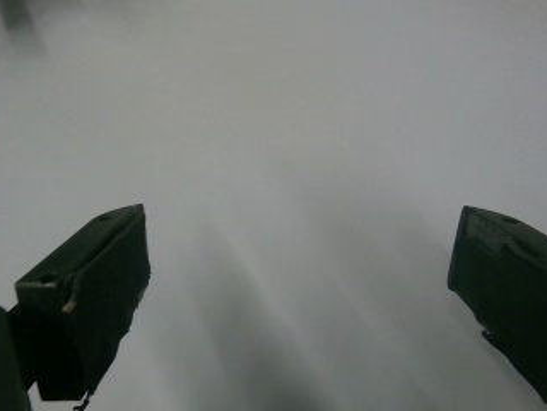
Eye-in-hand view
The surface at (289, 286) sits 146 millimeters from the camera.
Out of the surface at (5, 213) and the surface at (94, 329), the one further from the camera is the surface at (5, 213).
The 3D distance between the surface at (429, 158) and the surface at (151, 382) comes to 150 millimeters.
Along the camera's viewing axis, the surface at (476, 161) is 171 millimeters out.
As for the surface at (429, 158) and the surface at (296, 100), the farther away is the surface at (296, 100).
